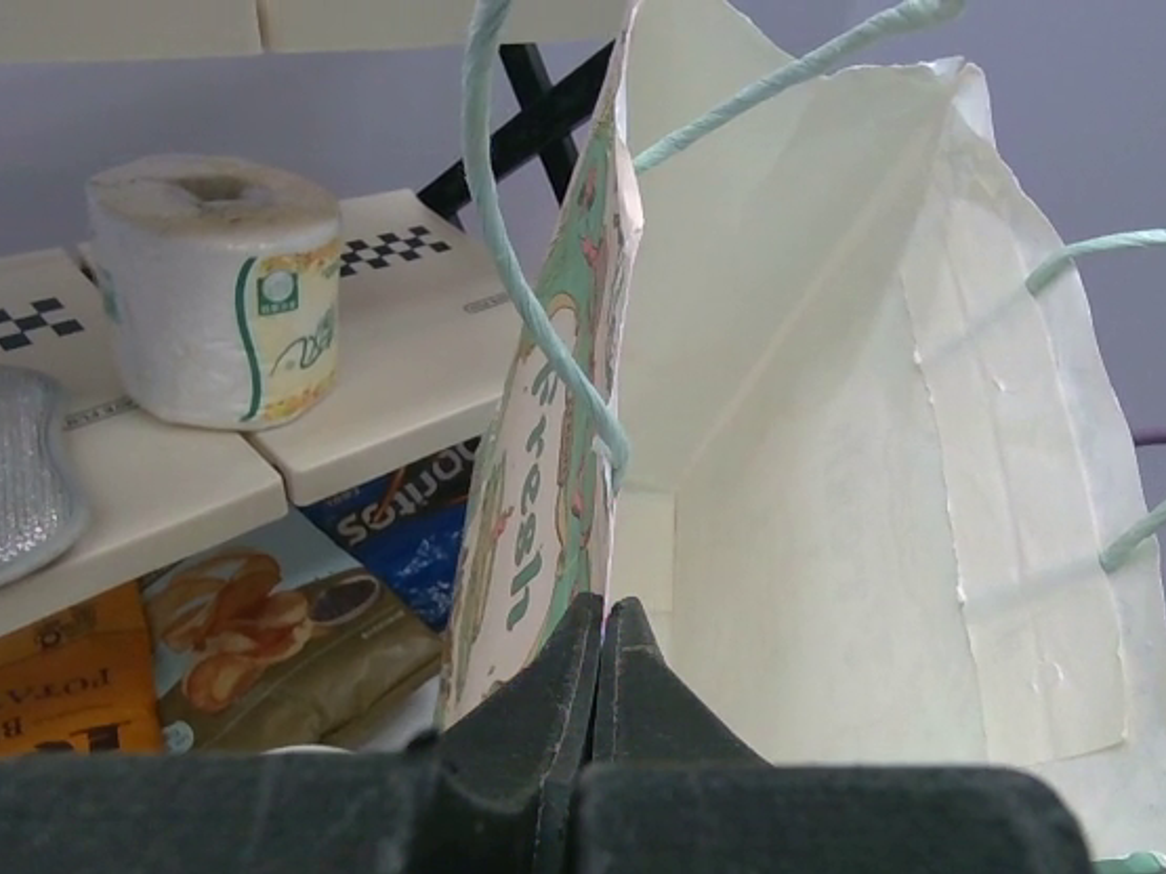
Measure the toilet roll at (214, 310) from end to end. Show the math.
Real size ≈ 12.6 cm
Opposite edges: (214, 158), (214, 427)
Apparent size = 427 - 158 = 269 px
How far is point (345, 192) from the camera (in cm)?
64.0
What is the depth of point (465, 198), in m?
0.588
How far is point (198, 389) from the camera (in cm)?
37.0
